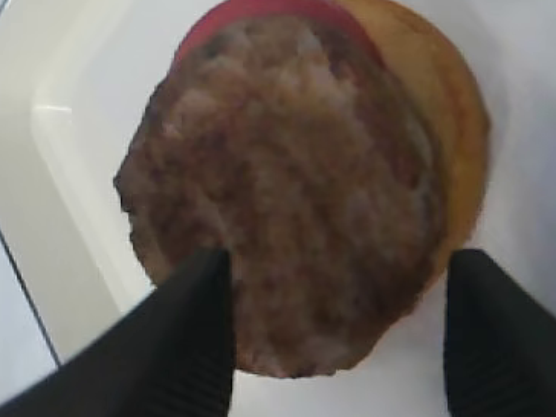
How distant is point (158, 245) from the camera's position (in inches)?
7.62

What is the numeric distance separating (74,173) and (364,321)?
0.531ft

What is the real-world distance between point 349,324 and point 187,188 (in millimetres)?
52

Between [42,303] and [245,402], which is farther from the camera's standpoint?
[42,303]

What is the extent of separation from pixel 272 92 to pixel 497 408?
103 millimetres

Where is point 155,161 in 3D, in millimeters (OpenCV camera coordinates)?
(-31, -12, 191)

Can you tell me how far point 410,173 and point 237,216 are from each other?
4.3 centimetres

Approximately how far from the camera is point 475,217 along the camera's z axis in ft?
0.60

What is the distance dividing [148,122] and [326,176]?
0.05m

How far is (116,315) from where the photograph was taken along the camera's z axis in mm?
277

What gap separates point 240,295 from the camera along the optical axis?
0.586 feet

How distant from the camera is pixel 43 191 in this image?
29.5 cm

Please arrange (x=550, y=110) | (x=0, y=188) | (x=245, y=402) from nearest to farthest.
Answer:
(x=550, y=110) < (x=245, y=402) < (x=0, y=188)

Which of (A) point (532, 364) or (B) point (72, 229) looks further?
(B) point (72, 229)

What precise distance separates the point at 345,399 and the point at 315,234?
0.07m

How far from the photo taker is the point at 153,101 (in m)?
0.20

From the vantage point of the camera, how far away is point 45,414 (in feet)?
0.25

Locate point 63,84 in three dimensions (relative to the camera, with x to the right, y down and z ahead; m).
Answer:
(-0.083, -0.049, 0.297)

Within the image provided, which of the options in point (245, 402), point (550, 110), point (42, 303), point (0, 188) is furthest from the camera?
point (0, 188)

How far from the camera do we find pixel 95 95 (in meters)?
0.28

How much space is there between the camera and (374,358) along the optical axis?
0.21m

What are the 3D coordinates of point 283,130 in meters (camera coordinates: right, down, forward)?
(0.001, -0.018, 0.172)

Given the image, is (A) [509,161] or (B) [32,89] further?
(B) [32,89]
